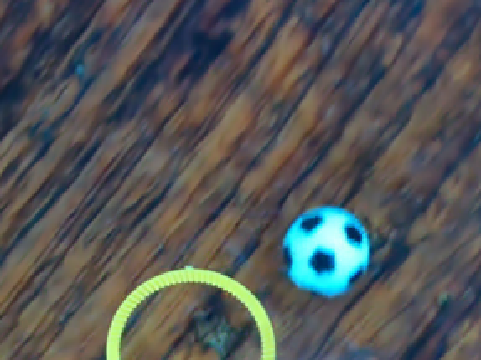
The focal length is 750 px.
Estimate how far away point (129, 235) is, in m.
0.33
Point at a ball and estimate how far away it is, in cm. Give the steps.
Pixel: (325, 240)
Edge pixels: (294, 282), (357, 220)
Apparent size = √((357 - 294)² + (282 - 220)²) = 88 px
Physical size ≈ 3.6 cm
Depth = focal length × physical size / apparent size = 750 × 3.6 / 88 = 30.7 cm
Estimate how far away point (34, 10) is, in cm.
32.7
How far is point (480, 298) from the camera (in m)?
0.33
